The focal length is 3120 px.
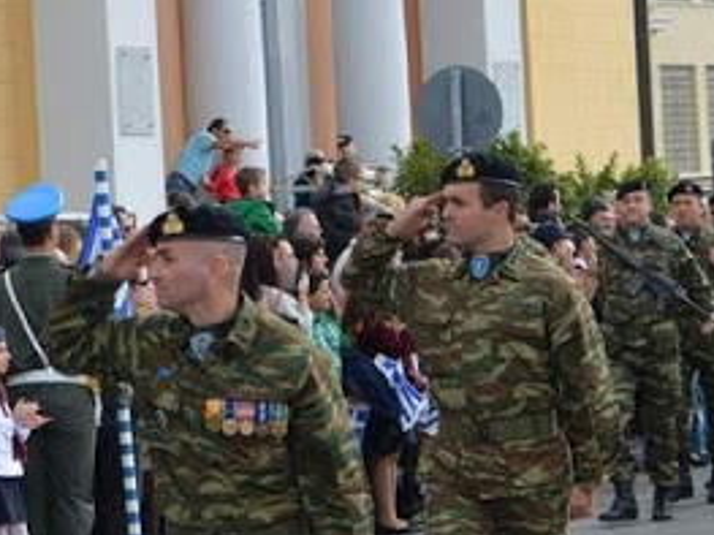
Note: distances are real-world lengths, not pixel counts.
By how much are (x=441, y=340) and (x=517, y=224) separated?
480 mm

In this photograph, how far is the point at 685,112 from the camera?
56.4 metres

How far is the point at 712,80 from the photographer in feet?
189

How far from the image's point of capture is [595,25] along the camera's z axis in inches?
1637

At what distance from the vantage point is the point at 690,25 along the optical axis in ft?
186

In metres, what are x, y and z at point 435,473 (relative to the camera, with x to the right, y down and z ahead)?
(0.26, 0.69, 10.38)

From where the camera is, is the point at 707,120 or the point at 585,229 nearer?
the point at 585,229

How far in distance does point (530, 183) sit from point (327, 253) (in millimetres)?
6300

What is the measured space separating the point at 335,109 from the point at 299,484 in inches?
1095

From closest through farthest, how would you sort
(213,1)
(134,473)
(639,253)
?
(134,473)
(639,253)
(213,1)

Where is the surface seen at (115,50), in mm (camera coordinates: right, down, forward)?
(-2341, -2104, 30253)

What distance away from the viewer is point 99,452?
16.8 m

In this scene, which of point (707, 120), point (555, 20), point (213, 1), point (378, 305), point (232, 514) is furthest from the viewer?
point (707, 120)

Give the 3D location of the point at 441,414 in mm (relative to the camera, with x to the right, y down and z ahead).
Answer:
(281, 490, 10418)

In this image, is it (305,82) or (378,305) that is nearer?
(378,305)

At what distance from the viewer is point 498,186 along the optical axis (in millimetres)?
10150

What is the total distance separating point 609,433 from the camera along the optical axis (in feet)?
33.4

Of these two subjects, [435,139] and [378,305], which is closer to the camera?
[378,305]

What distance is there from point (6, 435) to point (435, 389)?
529 centimetres

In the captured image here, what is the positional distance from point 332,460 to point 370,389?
37.1 ft

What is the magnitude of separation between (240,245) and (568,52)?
32.9 metres

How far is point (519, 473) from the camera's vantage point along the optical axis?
10.2 m

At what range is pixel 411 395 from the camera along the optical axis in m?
19.6
